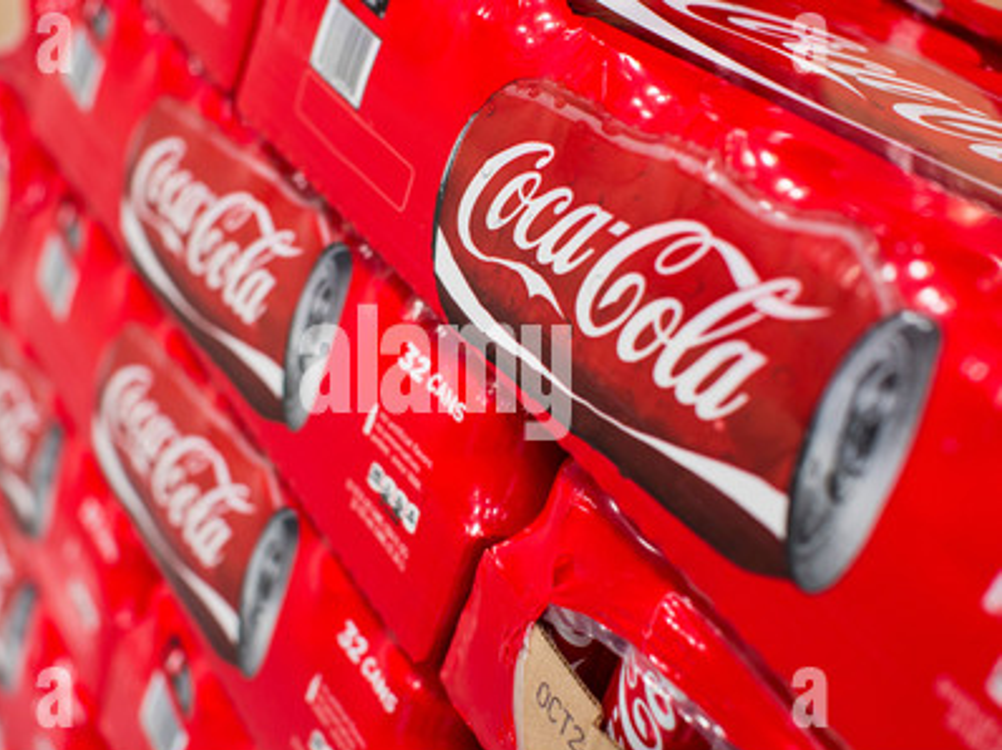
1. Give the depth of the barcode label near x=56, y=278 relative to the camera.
I'd estimate 78.1 cm.
